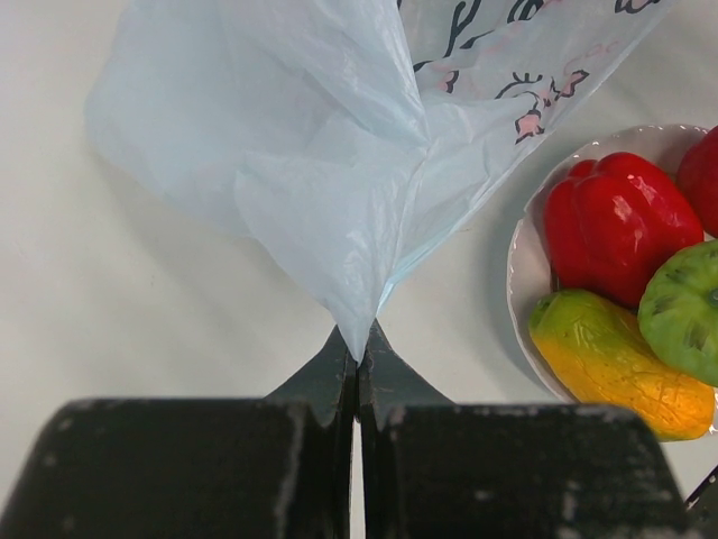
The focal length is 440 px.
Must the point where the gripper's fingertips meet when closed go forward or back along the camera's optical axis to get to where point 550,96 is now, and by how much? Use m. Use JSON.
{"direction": "forward", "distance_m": 0.089}

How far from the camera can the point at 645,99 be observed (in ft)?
1.088

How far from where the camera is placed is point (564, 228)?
266 millimetres

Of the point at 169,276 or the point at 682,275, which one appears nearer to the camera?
the point at 682,275

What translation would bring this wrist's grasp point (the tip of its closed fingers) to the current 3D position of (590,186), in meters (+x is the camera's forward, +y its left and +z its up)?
(0.097, -0.131, 0.066)

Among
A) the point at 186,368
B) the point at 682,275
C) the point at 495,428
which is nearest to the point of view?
the point at 495,428

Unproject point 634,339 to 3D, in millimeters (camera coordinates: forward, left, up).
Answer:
(240, -150, -37)

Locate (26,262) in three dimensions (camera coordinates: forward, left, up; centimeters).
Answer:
(33.3, 25.8, 0.8)

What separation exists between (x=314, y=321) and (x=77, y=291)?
18.3 centimetres

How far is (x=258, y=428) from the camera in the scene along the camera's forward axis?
0.110 feet

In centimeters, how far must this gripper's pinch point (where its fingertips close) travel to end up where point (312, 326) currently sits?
18.4

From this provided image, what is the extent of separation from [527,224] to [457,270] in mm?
63

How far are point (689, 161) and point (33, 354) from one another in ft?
1.552

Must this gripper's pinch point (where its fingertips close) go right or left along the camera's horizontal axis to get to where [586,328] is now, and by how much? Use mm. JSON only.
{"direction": "right", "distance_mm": 128}

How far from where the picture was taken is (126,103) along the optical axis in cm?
30.7

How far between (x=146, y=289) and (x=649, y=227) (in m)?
0.337

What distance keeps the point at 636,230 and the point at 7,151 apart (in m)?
0.443

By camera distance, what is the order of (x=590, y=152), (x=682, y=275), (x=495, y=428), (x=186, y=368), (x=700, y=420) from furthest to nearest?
(x=186, y=368), (x=590, y=152), (x=700, y=420), (x=682, y=275), (x=495, y=428)

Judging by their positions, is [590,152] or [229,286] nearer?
[590,152]

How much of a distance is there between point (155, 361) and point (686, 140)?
1.336 ft

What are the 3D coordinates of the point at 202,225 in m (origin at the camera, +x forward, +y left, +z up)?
(0.332, 0.122, 0.036)

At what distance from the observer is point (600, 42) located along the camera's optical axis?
24.3cm

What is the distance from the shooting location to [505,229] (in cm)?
32.9

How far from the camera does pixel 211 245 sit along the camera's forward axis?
33.2cm

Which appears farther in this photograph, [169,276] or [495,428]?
[169,276]

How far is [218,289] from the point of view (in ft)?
1.084

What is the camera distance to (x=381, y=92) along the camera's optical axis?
0.171 metres
